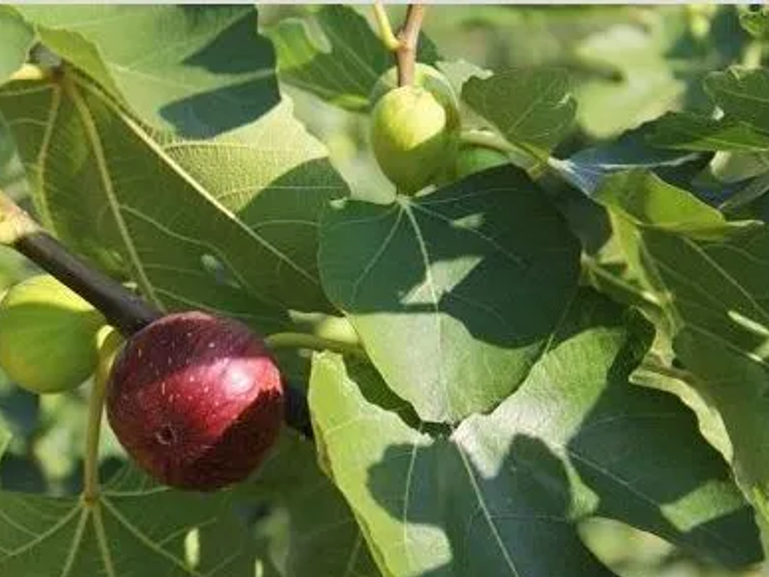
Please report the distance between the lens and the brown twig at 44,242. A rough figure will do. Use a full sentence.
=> Measured from the camera, the brown twig at 44,242 is 96 cm away.
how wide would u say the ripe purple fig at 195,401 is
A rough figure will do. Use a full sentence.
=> The ripe purple fig at 195,401 has a width of 5 cm.
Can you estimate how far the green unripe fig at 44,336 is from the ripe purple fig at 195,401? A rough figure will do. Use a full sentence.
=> In the real scene, the ripe purple fig at 195,401 and the green unripe fig at 44,336 are separated by 6 cm, point to point.
